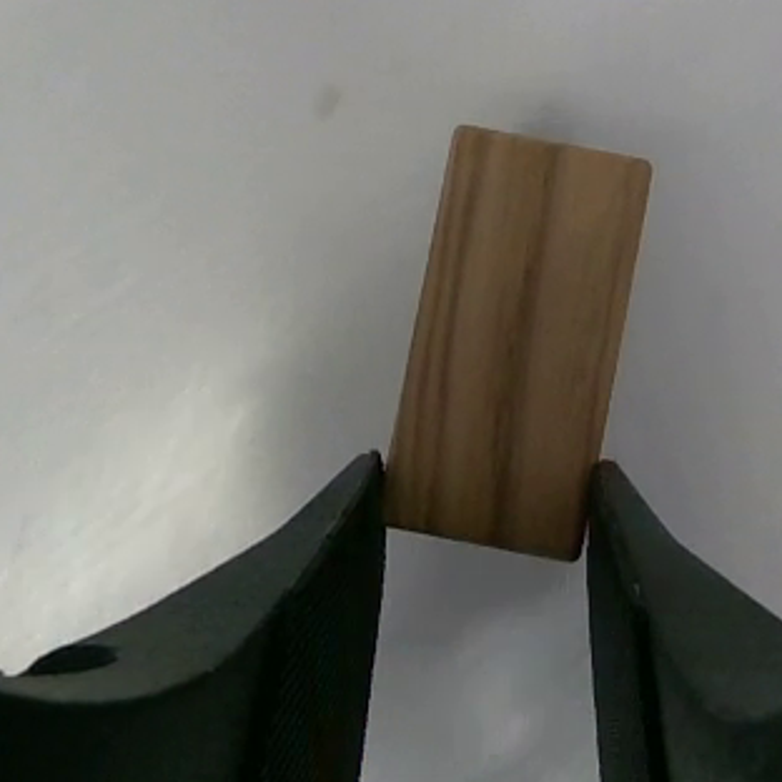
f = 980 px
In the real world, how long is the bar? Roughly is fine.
53 millimeters

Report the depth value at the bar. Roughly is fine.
127 millimeters

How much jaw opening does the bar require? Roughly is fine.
27 millimeters

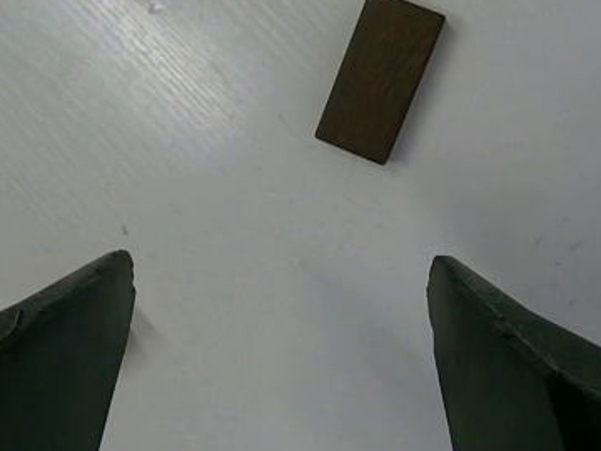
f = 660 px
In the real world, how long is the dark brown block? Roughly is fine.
59 millimeters

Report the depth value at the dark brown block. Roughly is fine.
244 millimeters

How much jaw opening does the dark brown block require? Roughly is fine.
29 millimeters

